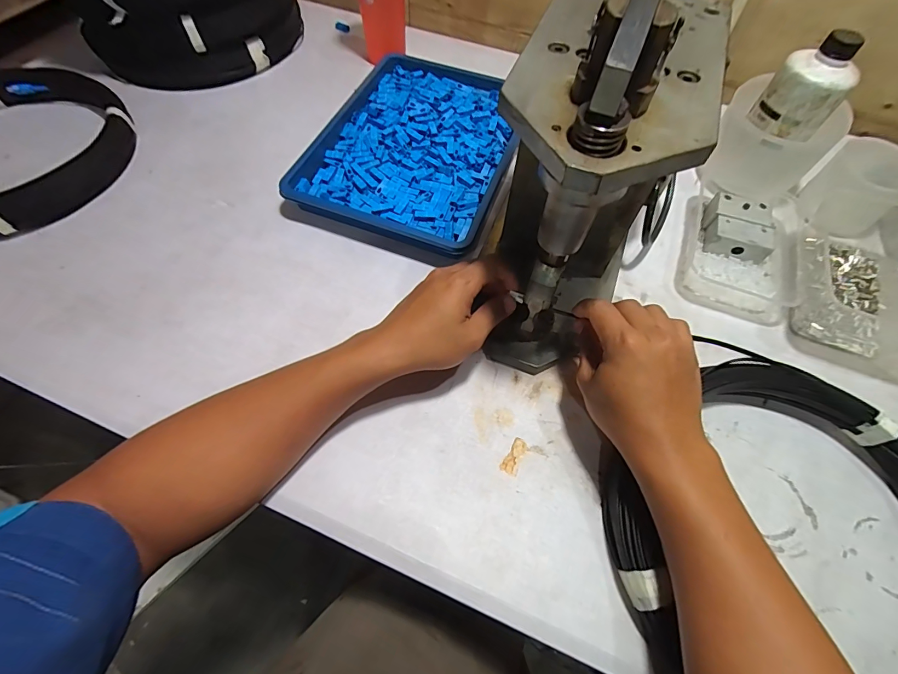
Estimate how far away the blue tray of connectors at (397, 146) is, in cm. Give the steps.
Edges: (283, 176), (483, 244)
True size ≈ 27.7 cm
Size in pixels = √((483 − 283)² + (244 − 176)²) = 211 px
Focal length ≈ 400 px
Depth = focal length × true size ÷ size in pixels = 400 × 27.7 ÷ 211 = 52.5 cm
